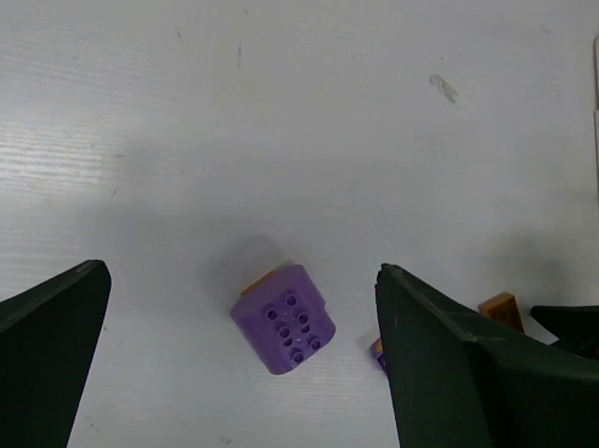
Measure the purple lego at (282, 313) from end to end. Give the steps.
Physical span ≈ 6.7 cm
Edges: (260, 281), (311, 355)
Span in the image = √((311 − 260)² + (355 − 281)²) = 90 px
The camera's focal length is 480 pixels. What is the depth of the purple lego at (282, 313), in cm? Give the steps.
Depth = focal length × physical span / span in the image = 480 × 6.7 / 90 = 35.7 cm
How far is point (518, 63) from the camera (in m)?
0.410
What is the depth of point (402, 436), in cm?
11.8
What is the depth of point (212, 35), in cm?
34.0
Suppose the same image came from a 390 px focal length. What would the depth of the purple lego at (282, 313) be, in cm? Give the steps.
Depth = focal length × physical span / span in the image = 390 × 6.7 / 90 = 29.0 cm
